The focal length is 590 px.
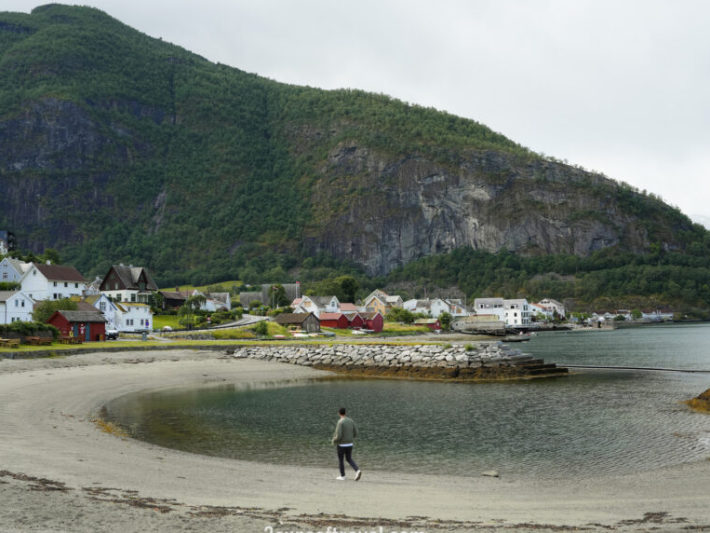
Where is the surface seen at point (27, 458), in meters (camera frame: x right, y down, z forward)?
(-9.86, 5.79, 17.55)

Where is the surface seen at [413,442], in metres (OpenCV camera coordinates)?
(2.38, 7.15, 24.02)

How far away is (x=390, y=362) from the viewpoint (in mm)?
54833

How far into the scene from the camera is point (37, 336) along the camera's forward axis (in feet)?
184

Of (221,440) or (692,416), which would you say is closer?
(221,440)

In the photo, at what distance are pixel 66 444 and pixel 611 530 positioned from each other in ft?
57.4

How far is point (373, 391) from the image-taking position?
41.2 m

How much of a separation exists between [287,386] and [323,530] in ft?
107

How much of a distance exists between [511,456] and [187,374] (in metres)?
33.4

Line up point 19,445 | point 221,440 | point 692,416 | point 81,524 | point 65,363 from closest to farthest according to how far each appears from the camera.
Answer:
point 81,524, point 19,445, point 221,440, point 692,416, point 65,363

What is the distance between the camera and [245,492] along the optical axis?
1557cm

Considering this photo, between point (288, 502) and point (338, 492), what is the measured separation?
5.94 feet

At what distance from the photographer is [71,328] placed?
65.1m

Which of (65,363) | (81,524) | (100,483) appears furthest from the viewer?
(65,363)

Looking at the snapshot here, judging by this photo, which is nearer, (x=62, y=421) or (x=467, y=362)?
(x=62, y=421)

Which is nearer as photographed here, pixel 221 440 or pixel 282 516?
pixel 282 516

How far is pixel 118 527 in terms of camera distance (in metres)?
11.6

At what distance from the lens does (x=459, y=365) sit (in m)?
51.1

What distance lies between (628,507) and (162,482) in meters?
12.2

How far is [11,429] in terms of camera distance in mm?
22218

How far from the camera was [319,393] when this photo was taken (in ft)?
131

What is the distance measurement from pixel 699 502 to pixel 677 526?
2550 mm

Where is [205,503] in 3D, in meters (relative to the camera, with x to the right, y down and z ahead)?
(-3.60, 5.70, 14.12)
